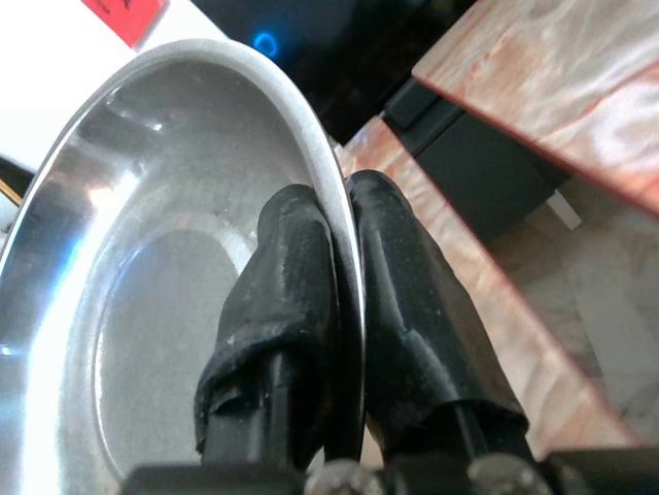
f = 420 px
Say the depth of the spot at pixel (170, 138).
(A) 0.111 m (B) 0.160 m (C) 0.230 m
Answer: (B) 0.160 m
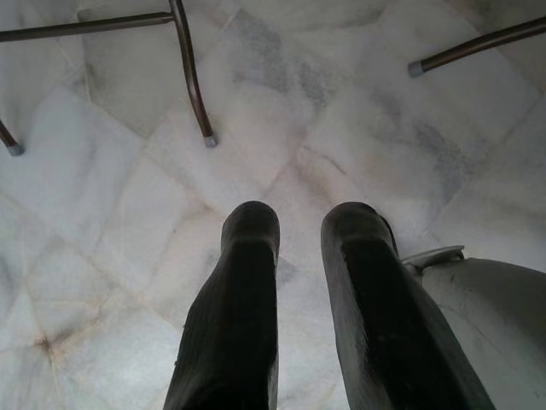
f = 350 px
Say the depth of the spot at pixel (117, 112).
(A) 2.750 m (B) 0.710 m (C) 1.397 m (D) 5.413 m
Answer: (B) 0.710 m
